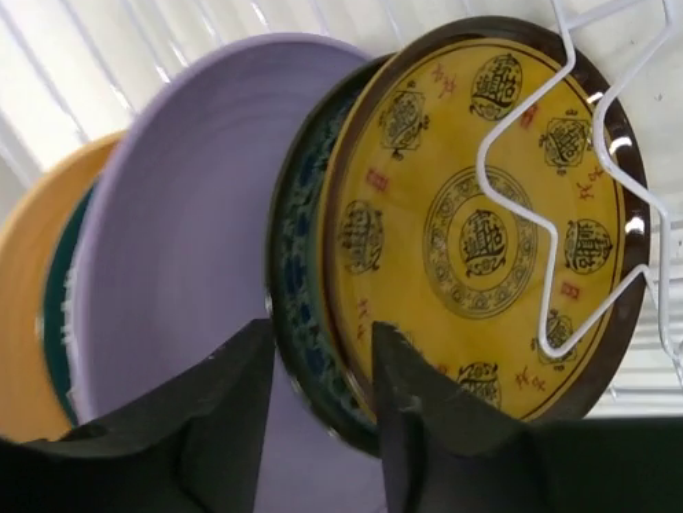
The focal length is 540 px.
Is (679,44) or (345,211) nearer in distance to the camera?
(345,211)

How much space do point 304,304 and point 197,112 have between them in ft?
0.21

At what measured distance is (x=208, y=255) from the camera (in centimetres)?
15.2

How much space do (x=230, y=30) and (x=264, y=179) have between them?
155 millimetres

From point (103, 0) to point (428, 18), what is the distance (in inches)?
8.12

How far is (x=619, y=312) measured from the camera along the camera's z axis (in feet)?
0.70

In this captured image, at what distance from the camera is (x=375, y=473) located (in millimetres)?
193

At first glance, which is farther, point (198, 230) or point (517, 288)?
point (517, 288)

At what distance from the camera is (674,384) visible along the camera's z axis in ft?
0.86

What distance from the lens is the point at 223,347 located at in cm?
11.9

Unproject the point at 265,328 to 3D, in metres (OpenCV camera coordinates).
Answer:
(-0.019, 0.018, 0.138)

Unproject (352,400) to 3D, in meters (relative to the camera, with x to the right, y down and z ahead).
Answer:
(0.003, 0.046, 0.170)

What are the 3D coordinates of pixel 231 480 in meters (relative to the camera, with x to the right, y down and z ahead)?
(-0.019, 0.040, 0.093)

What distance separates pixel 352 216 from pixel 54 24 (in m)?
0.30

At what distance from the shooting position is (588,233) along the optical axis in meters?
0.21

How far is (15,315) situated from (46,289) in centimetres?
1.4

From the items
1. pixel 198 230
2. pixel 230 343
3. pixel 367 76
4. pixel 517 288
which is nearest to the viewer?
pixel 230 343

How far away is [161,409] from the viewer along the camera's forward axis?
0.08 m

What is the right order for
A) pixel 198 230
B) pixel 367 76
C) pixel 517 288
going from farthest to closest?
pixel 517 288 → pixel 367 76 → pixel 198 230

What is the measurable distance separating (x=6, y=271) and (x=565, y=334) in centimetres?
21.1

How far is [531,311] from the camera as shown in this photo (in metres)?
0.20

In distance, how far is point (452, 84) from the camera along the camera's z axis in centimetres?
17.7

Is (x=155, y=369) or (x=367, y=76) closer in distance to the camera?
(x=155, y=369)
